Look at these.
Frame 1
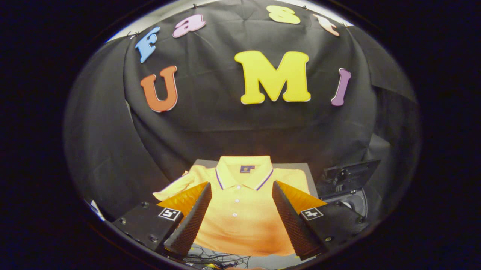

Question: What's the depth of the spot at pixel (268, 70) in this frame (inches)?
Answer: 19.3 inches

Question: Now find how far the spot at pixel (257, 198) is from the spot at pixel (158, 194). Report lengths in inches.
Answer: 10.1 inches

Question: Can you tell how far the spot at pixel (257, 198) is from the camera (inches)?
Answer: 9.3 inches

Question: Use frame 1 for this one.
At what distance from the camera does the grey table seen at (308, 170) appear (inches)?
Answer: 12.7 inches

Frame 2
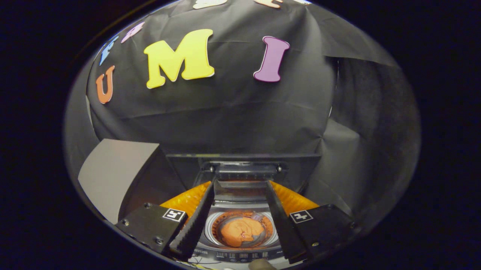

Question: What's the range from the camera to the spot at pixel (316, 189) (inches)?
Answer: 23.0 inches

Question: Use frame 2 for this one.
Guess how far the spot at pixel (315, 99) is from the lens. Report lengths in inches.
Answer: 20.2 inches

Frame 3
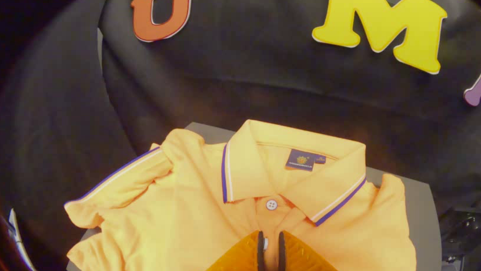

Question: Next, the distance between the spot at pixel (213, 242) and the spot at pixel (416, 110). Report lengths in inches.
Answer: 26.0 inches

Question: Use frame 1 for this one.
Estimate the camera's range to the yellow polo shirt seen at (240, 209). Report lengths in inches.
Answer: 8.1 inches

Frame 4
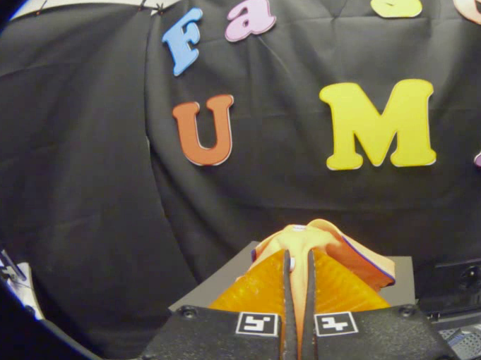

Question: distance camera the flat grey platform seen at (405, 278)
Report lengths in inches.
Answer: 11.9 inches

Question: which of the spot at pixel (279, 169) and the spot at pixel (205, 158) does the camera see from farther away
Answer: The spot at pixel (205, 158)

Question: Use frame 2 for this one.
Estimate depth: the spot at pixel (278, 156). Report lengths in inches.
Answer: 9.4 inches

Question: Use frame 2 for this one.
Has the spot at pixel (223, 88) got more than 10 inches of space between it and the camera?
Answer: Yes

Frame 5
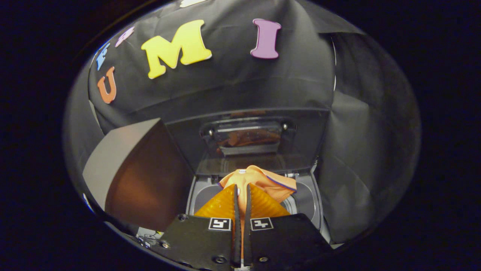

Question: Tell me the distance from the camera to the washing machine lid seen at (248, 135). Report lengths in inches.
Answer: 9.8 inches

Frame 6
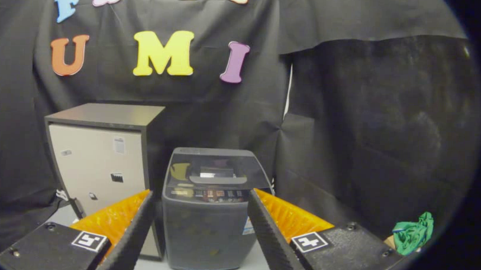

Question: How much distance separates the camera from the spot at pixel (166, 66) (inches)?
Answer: 21.9 inches

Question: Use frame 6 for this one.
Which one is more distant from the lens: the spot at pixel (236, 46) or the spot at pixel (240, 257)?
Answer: The spot at pixel (236, 46)

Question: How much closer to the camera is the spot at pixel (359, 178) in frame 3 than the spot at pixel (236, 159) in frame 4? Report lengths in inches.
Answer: 28.3 inches

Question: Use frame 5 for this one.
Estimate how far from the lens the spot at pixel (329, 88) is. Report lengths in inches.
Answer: 17.6 inches

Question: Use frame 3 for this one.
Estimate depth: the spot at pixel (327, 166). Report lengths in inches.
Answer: 7.0 inches

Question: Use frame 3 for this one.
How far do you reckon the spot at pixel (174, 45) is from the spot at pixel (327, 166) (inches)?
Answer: 24.8 inches

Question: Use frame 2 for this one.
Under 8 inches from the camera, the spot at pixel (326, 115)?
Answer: No

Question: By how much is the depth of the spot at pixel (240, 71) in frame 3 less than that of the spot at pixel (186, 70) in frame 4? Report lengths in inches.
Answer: 13.8 inches

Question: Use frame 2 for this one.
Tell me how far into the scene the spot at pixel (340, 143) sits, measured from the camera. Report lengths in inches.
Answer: 18.1 inches

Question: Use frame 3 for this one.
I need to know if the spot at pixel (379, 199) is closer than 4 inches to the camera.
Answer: No

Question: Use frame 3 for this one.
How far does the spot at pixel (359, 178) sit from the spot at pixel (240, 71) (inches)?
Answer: 19.3 inches

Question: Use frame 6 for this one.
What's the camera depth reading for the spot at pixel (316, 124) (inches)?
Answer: 26.2 inches

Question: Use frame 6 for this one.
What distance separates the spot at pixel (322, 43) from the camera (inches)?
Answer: 22.2 inches

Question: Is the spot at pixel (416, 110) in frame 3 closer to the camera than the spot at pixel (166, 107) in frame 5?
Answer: Yes

